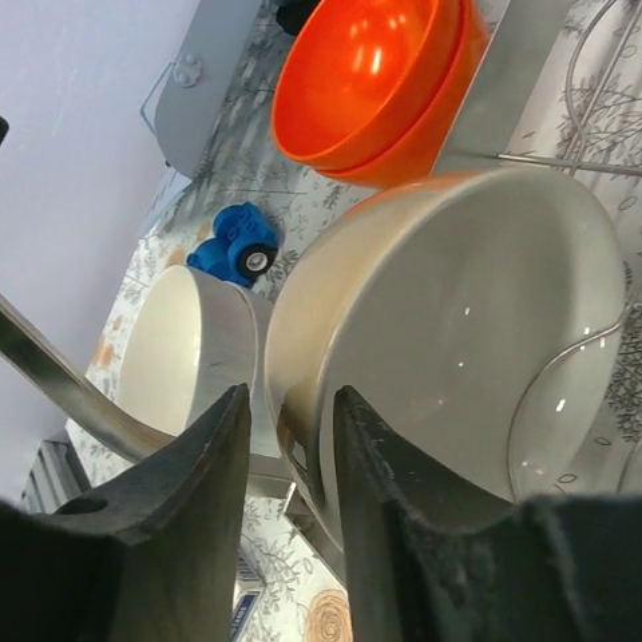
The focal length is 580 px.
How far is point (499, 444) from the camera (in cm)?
18.9
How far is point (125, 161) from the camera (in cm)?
66.1
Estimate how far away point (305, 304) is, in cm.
15.2
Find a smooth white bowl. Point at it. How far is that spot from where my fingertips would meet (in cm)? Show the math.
Where the fingertips would meet: at (289, 399), depth: about 14.9 cm
Smooth white bowl: at (459, 277), depth: about 17.0 cm
Forward = object depth - fingertip depth = 17.0 - 14.9 = 2.1 cm
Right of the fingertips: about 5.0 cm
Down from the fingertips: about -3.3 cm
Distance = sqrt(forward^2 + right^2 + down^2) = sqrt(2.1^2 + 5.0^2 + (-3.3)^2) = 6.3 cm
